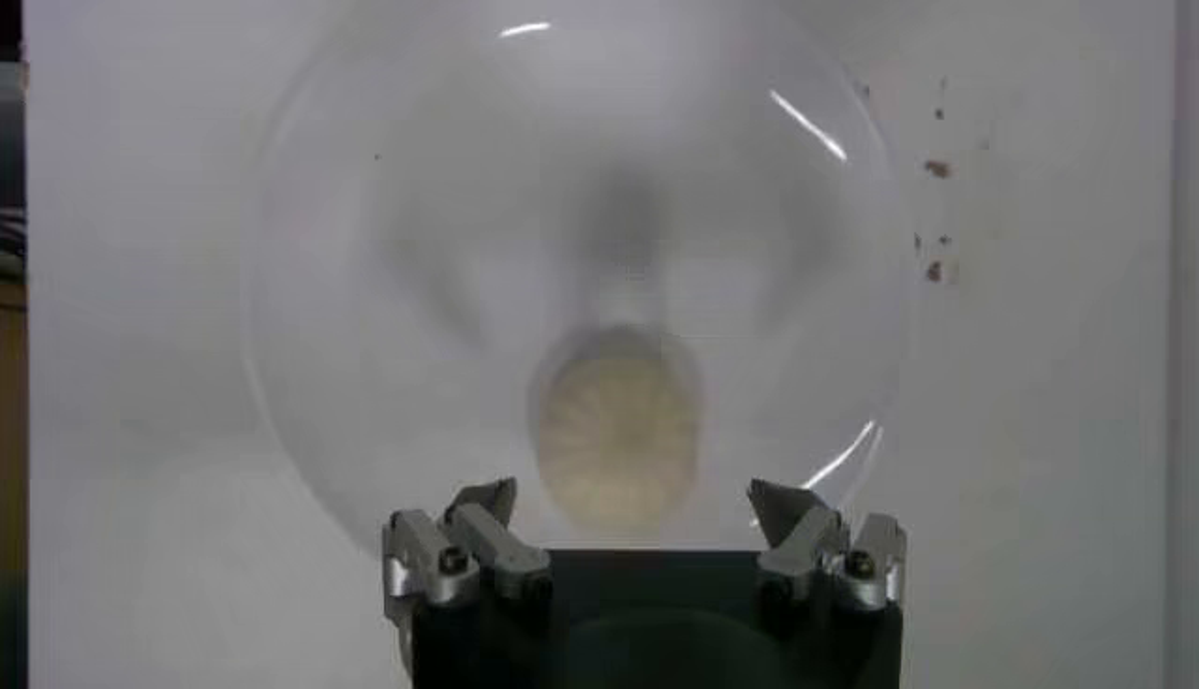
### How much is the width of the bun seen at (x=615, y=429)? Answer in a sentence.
To fit around the bun seen at (x=615, y=429), the fingers should spread 79 mm.

